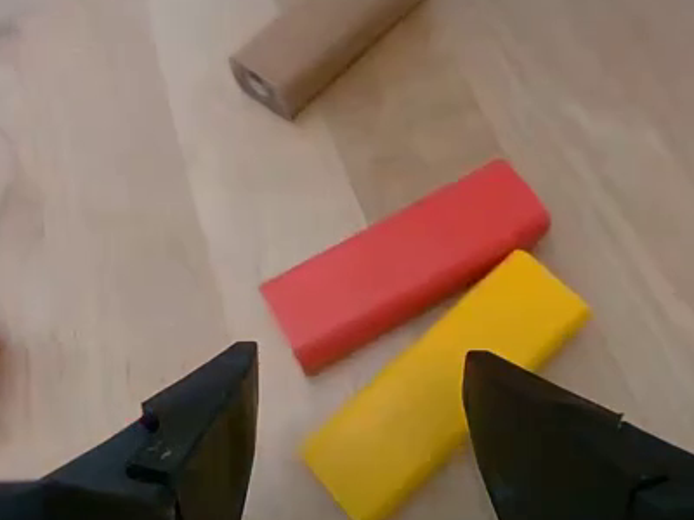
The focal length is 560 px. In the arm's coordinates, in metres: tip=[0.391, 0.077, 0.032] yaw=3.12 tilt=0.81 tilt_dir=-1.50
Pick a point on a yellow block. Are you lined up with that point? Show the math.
Yellow block: pixel (446, 387)
Spot straight below the gripper: (377, 401)
Offset right in the image ~ 0.015 m
Offset up in the image ~ 0.002 m
Image right, in the arm's axes = (cos(yaw), sin(yaw)) = (cos(3.12), sin(3.12)) = (-1.000, 0.022)
Image up, in the arm's axes = (-sin(yaw), cos(yaw)) = (-0.022, -1.000)
Move = offset right * image right + offset up * image up = 0.015 * (-1.000, 0.022) + 0.002 * (-0.022, -1.000) = (-0.015, -0.002) m
Target = tip + move = (0.391, 0.077) + (-0.015, -0.002) = (0.376, 0.075) m
Length of the move = sqrt((-0.015)**2 + (-0.002)**2) = 0.015 m
Lined up (within 0.02 m)? 0.015 < 0.02, so yes
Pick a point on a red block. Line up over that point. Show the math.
Red block: pixel (405, 262)
Spot straight below the gripper: (377, 401)
Offset right in the image ~ 0.008 m
Offset up in the image ~ 0.035 m
Image right, in the arm's axes = (cos(yaw), sin(yaw)) = (cos(3.12), sin(3.12)) = (-1.000, 0.022)
Image up, in the arm's axes = (-sin(yaw), cos(yaw)) = (-0.022, -1.000)
Move = offset right * image right + offset up * image up = 0.008 * (-1.000, 0.022) + 0.035 * (-0.022, -1.000) = (-0.009, -0.035) m
Target = tip + move = (0.391, 0.077) + (-0.009, -0.035) = (0.382, 0.042) m
Length of the move = sqrt((-0.009)**2 + (-0.035)**2) = 0.036 m
Already lined up (within 0.02 m)? 0.036 >= 0.02, so no
